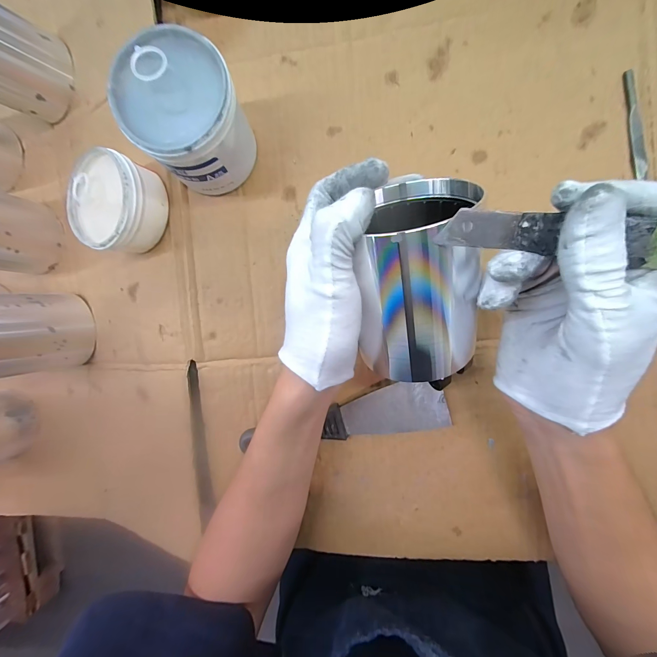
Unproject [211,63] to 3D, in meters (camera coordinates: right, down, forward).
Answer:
(-0.080, -0.181, 0.209)

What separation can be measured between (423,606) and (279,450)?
21.2 centimetres

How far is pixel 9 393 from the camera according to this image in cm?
41.3

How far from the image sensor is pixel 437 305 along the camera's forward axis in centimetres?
19.3

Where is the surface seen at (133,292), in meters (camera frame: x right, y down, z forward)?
(-0.205, -0.038, 0.323)

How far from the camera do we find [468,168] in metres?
0.26

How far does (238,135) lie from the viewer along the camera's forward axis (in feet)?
0.78

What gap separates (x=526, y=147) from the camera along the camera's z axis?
257 millimetres

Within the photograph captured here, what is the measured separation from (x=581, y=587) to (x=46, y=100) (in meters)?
0.69

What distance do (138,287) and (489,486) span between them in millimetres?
388

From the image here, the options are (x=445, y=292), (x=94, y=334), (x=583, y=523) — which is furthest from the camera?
(x=94, y=334)

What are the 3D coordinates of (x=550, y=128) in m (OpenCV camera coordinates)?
(0.183, -0.165, 0.253)

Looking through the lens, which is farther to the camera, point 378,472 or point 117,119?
point 378,472

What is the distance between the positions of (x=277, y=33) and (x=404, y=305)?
28.8 cm

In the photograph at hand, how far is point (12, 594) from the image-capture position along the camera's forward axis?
1189 mm

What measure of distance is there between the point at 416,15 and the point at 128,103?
251 mm

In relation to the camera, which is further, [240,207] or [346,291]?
[240,207]

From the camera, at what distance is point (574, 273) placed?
13.3cm

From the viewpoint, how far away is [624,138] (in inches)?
9.65

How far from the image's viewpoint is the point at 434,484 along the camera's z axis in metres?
0.28

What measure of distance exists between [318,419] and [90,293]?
0.35 meters

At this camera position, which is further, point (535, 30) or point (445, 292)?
point (535, 30)

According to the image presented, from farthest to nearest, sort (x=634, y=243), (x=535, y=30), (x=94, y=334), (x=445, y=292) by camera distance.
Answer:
(x=94, y=334)
(x=535, y=30)
(x=445, y=292)
(x=634, y=243)
